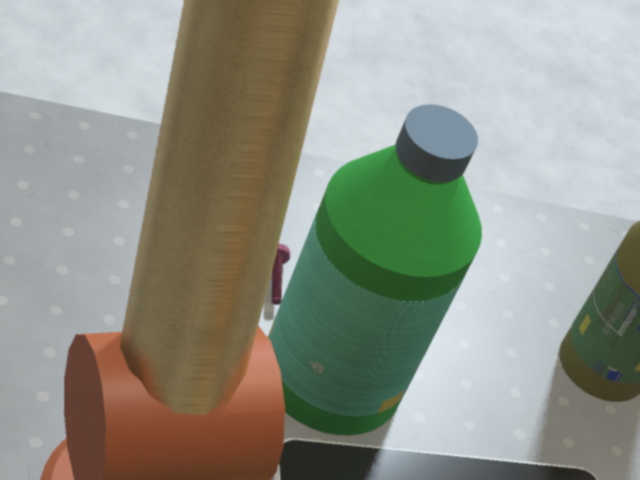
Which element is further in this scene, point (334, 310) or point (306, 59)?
point (334, 310)

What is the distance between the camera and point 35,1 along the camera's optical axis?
2058mm

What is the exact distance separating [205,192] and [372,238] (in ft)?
0.481

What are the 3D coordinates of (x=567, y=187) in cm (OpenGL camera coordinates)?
(31.5, 6.7, -209.5)

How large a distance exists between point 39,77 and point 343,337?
1.349m

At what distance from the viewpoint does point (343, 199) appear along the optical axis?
661mm

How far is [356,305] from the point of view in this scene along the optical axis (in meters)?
0.670

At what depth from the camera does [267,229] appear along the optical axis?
1.749 feet

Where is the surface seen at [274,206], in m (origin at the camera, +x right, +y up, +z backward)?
(-0.015, 0.011, -0.528)

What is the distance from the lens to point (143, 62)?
2036mm

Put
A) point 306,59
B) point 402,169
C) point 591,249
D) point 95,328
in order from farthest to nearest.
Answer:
1. point 591,249
2. point 95,328
3. point 402,169
4. point 306,59

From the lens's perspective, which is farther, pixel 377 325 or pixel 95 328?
pixel 95 328

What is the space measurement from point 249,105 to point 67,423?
0.571 ft

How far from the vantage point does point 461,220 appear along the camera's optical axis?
2.160 feet

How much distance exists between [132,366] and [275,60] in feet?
0.445

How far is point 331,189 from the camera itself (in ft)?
2.198

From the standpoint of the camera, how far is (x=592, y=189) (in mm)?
2106
